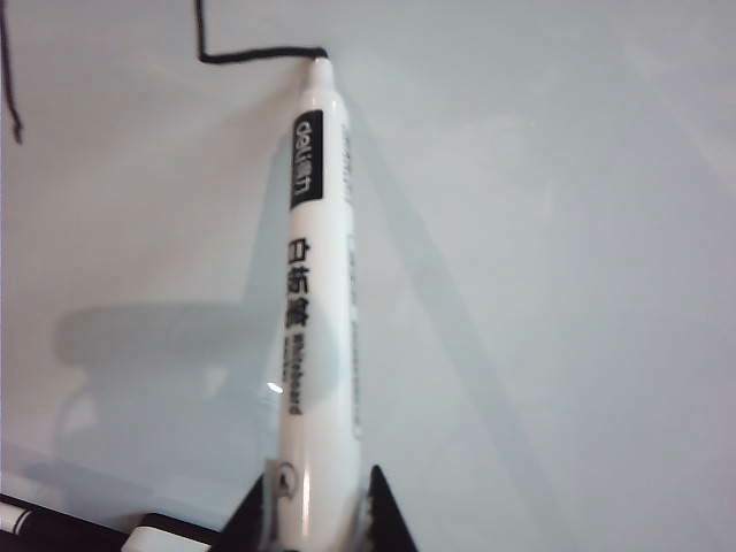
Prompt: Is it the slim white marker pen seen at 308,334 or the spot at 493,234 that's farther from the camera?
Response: The spot at 493,234 is deeper.

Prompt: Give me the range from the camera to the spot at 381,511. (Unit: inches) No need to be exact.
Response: Roughly 3in from the viewpoint.

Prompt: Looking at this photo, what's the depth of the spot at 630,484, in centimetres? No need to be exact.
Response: About 24cm from the camera.

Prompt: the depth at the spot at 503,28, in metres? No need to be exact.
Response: 0.14m or so.

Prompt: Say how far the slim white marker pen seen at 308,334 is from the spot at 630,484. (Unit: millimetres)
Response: roughly 214mm

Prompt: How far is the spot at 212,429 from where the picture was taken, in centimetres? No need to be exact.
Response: Its depth is about 27cm.

